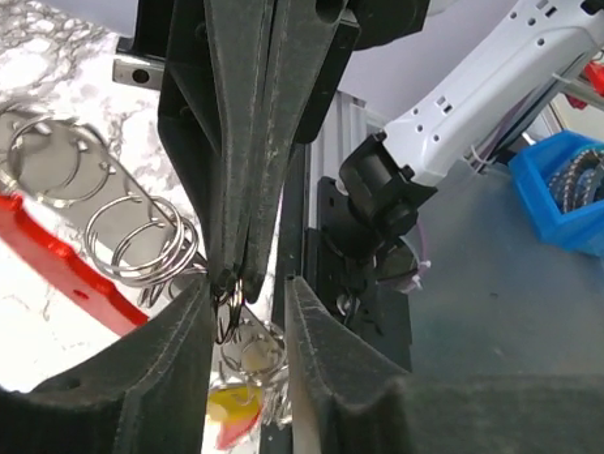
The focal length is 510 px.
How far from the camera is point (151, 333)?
9.8 centimetres

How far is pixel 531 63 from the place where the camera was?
1.384ft

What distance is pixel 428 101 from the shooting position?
47.4 centimetres

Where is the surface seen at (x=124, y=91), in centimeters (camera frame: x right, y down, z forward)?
(-21.8, -16.6, 61.2)

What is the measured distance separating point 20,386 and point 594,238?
775mm

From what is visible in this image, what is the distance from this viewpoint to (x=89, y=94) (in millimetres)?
583

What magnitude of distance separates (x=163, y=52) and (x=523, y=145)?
82.2 cm

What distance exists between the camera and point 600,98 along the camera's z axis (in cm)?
128.2

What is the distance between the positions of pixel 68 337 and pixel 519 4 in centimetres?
46.0

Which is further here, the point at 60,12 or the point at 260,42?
the point at 60,12

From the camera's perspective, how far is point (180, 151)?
168mm

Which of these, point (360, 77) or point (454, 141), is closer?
point (454, 141)

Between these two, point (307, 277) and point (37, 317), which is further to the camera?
point (307, 277)

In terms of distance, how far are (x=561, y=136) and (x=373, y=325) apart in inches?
19.00

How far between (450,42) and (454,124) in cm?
32.4

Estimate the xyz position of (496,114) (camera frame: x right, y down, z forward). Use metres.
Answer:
(0.170, -0.099, 0.457)

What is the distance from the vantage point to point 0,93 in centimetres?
52.7

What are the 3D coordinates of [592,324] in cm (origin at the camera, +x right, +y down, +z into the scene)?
(40.1, 13.4, 72.6)

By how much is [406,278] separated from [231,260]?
51.1 centimetres

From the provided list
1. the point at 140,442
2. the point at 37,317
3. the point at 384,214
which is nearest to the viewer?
the point at 140,442

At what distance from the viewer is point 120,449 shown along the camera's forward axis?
0.188 feet

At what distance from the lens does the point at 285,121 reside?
0.446ft

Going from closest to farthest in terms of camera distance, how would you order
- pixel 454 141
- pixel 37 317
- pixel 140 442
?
pixel 140 442 → pixel 37 317 → pixel 454 141
